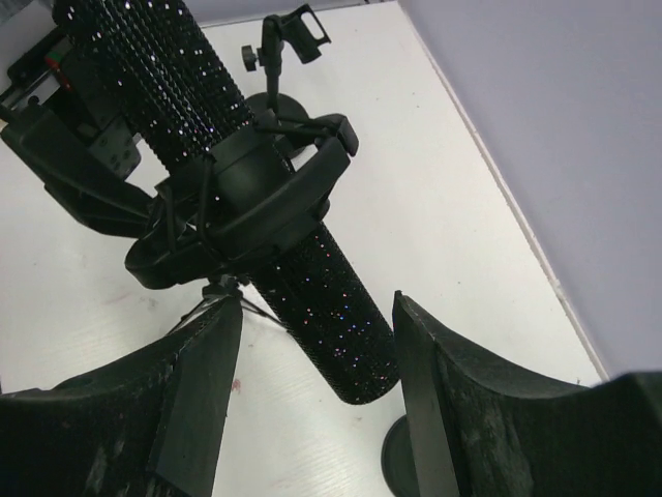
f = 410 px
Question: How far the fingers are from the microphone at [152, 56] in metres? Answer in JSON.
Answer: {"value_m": 0.116}

